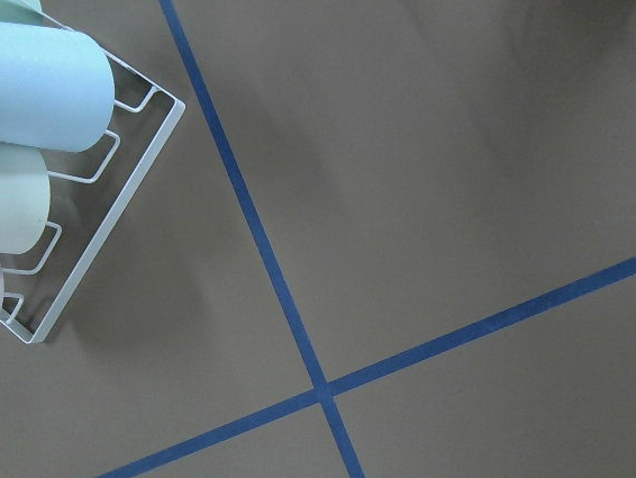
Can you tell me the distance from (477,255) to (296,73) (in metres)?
0.183

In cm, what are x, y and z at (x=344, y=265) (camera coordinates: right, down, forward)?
(1.8, 1.9, 36.4)

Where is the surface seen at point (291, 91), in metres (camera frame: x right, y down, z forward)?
(-0.019, -0.108, 0.383)

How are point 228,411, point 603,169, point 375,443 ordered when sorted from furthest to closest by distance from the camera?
point 228,411 > point 375,443 > point 603,169

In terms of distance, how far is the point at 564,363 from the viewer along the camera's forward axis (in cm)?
32.3

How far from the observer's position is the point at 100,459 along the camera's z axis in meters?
0.402

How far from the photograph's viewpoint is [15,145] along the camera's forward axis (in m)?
0.316

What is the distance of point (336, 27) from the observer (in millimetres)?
377

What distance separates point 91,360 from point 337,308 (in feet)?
0.662

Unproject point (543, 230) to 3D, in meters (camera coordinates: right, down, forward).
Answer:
(0.143, -0.006, 0.332)

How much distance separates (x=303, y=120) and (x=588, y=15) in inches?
7.82

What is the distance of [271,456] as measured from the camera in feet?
1.206

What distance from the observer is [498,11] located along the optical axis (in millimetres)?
348

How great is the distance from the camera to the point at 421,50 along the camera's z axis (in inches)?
14.18

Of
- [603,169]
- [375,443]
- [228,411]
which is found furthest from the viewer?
[228,411]

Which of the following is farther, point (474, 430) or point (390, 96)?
point (390, 96)

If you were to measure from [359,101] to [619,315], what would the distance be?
0.714ft

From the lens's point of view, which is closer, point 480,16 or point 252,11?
point 480,16

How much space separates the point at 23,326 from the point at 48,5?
0.272 meters

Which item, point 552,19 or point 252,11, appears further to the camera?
point 252,11

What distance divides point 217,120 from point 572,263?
0.878 feet

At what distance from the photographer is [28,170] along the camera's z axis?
31.7cm

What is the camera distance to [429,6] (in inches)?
14.21
